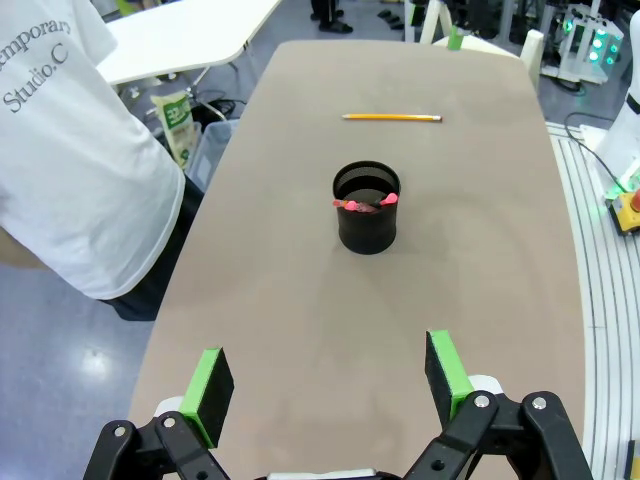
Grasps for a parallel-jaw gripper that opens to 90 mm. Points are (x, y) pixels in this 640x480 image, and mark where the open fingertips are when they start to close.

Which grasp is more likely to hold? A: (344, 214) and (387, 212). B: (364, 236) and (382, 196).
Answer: B

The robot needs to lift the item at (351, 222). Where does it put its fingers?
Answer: [[332, 220], [400, 208]]

